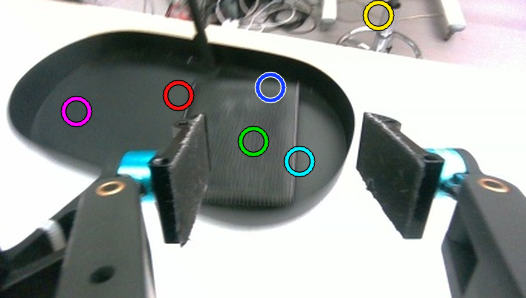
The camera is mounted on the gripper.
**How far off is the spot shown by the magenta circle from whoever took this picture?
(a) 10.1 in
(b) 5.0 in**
(a) 10.1 in

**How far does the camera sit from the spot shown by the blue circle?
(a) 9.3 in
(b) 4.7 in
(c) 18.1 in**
(a) 9.3 in

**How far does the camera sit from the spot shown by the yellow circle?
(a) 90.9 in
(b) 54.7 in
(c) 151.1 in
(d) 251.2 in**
(b) 54.7 in

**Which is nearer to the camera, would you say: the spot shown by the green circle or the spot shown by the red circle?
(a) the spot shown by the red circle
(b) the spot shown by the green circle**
(b) the spot shown by the green circle

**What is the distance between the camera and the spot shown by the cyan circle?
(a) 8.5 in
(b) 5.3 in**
(a) 8.5 in

